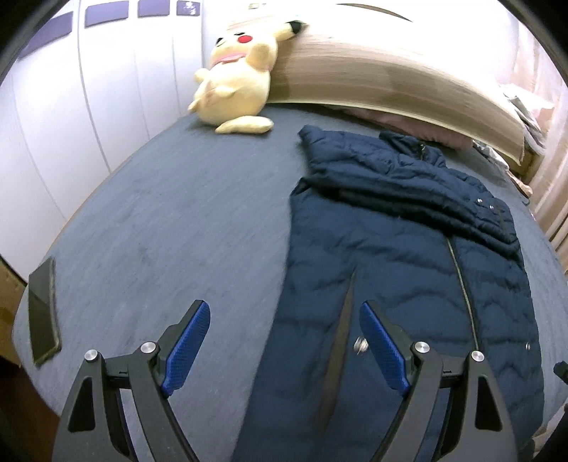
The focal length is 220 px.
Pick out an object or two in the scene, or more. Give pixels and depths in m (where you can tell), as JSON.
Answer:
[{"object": "long navy puffer jacket", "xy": [398, 256], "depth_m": 0.220}, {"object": "grey bed", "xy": [178, 220], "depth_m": 0.254}, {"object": "yellow plush toy", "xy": [238, 75], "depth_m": 0.375}, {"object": "wooden headboard", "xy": [373, 78], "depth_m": 0.420}, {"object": "dark phone", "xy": [43, 309]}]

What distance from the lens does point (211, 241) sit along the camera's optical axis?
0.237 metres

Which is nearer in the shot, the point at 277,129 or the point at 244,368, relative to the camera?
the point at 244,368

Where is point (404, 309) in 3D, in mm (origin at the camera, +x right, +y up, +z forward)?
(114, -61, 176)

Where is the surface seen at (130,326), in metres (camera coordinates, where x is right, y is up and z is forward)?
(-0.151, -0.081, 0.165)

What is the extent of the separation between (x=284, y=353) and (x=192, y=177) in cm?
28.8

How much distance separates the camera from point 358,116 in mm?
555

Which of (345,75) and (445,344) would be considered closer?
(445,344)

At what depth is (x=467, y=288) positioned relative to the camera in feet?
0.623

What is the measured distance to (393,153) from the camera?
320 mm

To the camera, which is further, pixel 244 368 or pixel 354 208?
pixel 354 208

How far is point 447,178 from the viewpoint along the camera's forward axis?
282 mm

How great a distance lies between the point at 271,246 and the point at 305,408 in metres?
0.166

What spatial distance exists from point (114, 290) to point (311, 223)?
0.239m

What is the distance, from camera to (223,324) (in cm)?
18.2

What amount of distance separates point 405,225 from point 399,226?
0.014 m

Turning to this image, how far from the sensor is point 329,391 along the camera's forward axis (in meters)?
0.135

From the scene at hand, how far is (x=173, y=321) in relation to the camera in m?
0.177
